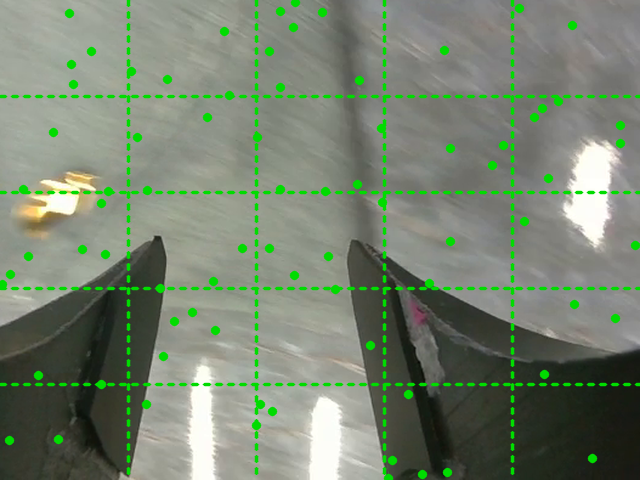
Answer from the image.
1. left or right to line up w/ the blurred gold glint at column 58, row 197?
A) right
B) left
B) left
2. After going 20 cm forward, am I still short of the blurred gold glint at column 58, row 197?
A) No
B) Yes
A) No
